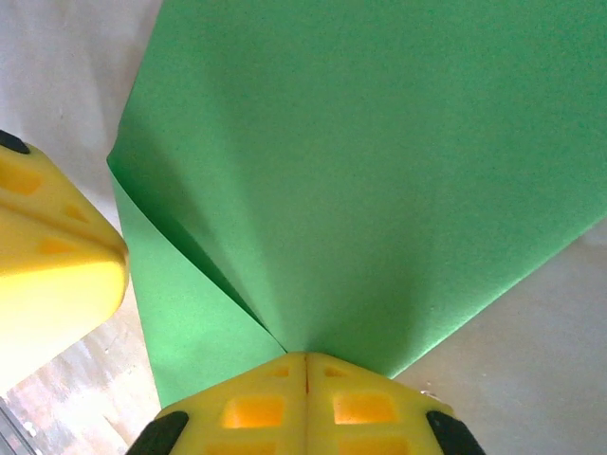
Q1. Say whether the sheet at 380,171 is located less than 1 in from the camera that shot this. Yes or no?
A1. No

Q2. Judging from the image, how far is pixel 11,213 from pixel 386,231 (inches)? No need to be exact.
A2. 3 in

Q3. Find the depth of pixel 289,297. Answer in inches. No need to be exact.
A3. 4 in

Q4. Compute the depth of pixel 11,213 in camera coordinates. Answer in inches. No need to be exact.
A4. 3 in

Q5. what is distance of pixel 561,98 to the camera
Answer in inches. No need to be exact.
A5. 2 in

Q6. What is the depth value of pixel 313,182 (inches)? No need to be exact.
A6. 3 in

